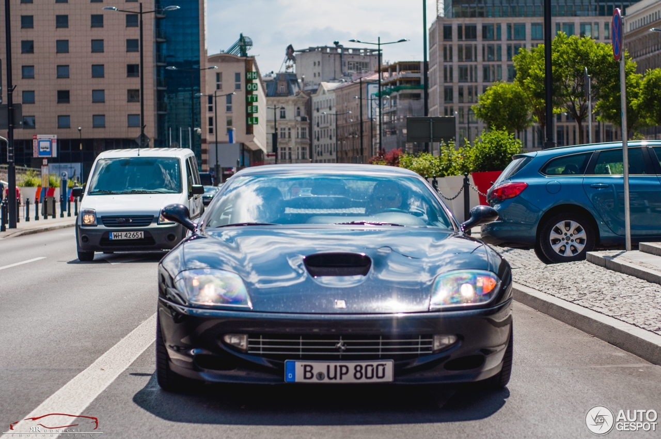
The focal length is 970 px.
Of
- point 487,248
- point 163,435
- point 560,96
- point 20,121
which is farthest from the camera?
point 560,96

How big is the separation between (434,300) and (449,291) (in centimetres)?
11

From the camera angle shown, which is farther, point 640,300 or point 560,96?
point 560,96

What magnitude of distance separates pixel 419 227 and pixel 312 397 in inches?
52.3

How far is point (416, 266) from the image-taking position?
16.9ft

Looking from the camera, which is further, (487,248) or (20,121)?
(20,121)

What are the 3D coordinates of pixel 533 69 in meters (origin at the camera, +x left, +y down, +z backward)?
(-14.07, -10.35, -67.44)

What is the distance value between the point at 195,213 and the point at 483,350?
1436 cm

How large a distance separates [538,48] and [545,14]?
52.0 metres

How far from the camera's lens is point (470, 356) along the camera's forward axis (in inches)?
197

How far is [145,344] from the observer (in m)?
7.29

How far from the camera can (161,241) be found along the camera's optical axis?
16328 millimetres

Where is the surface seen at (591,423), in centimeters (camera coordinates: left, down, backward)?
(-131, 102, -488)

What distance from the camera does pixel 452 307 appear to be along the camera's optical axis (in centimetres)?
495

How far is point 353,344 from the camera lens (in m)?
4.84

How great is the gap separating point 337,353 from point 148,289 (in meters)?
7.00

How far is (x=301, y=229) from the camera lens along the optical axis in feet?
19.1

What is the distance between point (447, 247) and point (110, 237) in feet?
38.0

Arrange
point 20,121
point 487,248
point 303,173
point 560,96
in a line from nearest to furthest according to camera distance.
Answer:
point 487,248 < point 303,173 < point 20,121 < point 560,96

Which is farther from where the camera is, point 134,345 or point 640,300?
point 640,300

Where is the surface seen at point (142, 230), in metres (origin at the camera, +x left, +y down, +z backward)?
(3.13, 0.18, -16.25)

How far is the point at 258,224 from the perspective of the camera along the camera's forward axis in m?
6.07

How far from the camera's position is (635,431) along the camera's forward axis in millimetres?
4766
